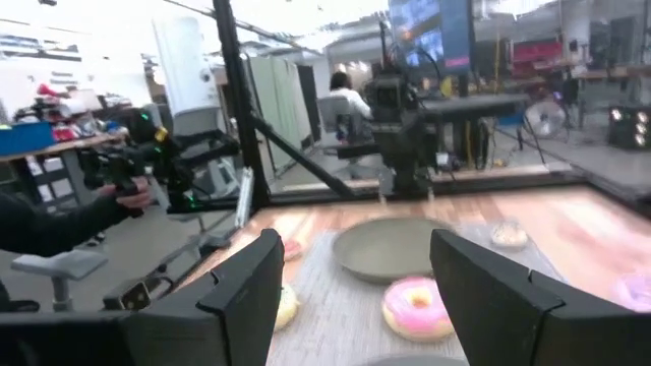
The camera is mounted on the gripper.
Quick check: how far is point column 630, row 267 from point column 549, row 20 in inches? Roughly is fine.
187 in
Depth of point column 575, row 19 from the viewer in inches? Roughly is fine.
153 in
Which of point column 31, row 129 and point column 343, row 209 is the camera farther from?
Point column 31, row 129
